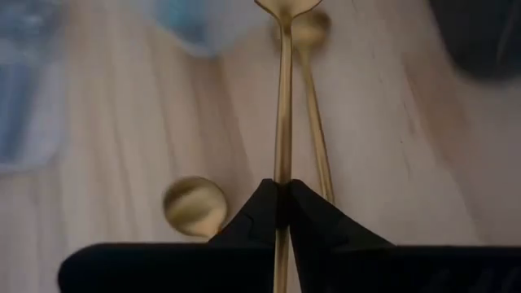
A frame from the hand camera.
Q1. Estimate the gold round-bowled metal spoon at (x=194, y=202)'s real width, not how big it looks in the image. In inches, please.
A1. 1.5

Q2. What's the depth of the gold round-bowled metal spoon at (x=194, y=202) in this frame, in inches?
A2. 6.3

